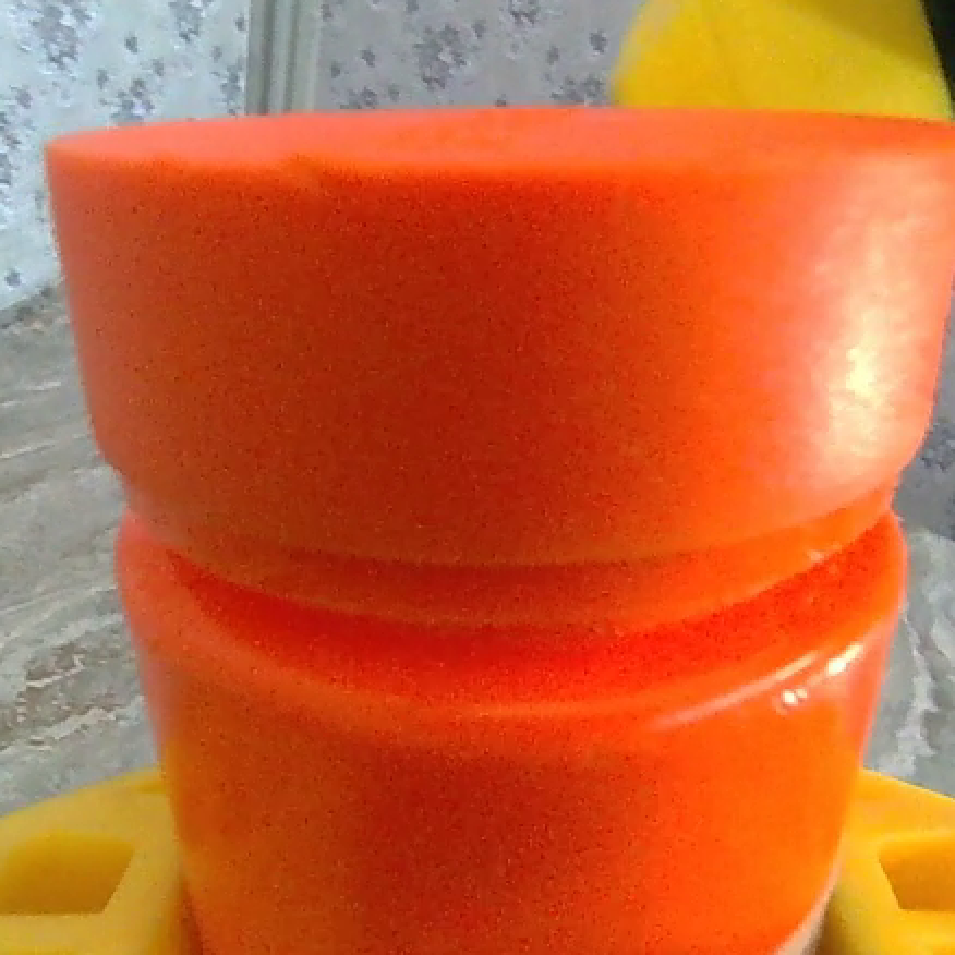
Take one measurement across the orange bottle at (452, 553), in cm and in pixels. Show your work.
Physical span ≈ 5.2 cm
Opposite edges: (118, 553), (901, 553)
Span in the image = 901 − 118 = 783 px
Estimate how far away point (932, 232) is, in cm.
4.5
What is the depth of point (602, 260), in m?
0.04
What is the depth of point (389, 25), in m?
0.65
